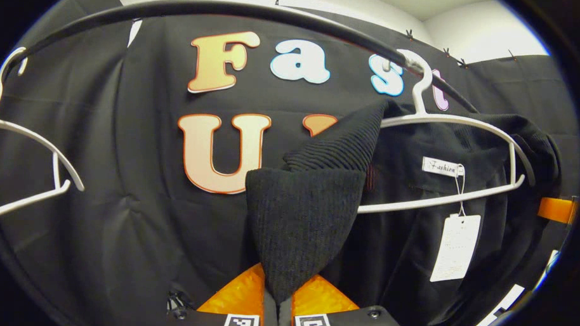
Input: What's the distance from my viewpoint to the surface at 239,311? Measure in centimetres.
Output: Around 6.8 centimetres
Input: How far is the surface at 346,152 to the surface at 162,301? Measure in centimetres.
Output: Around 107.2 centimetres
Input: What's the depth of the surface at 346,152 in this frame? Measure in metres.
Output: Around 0.141 metres
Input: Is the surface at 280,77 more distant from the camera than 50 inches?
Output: No
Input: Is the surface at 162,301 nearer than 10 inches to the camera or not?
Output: No
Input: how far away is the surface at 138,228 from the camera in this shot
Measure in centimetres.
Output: Around 59.2 centimetres
